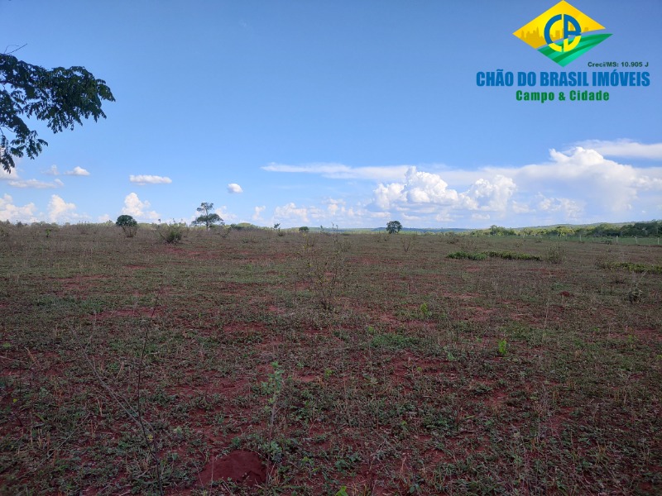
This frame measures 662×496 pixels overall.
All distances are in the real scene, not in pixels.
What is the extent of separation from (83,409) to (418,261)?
529 inches

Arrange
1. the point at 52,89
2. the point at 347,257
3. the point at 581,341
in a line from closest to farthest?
the point at 581,341, the point at 52,89, the point at 347,257

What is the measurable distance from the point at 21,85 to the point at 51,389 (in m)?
6.71

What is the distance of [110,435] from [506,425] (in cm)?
375

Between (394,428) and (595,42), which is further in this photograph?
(595,42)

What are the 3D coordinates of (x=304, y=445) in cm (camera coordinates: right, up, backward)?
(-23, -176, -342)

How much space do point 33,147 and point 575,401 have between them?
418 inches

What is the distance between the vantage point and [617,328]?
6.90m

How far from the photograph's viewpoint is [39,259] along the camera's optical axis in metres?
12.2

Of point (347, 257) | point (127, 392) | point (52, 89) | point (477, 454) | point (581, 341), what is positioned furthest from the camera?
point (347, 257)

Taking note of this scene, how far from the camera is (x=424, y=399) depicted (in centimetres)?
426

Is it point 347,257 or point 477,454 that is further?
point 347,257

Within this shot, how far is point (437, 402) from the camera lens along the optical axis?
4.21 meters

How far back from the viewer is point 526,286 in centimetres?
1061

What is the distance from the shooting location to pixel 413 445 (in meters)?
3.44

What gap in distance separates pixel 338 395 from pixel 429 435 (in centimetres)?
106

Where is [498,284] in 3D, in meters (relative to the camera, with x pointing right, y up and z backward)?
(4.72, -1.04, -10.83)

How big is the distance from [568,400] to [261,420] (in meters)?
3.32

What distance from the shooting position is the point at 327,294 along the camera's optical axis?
873 centimetres

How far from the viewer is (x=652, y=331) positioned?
6746 millimetres

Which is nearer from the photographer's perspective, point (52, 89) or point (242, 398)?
point (242, 398)

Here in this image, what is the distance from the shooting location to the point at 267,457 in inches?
125

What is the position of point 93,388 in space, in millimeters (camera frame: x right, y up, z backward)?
(-2652, -1578, -4297)
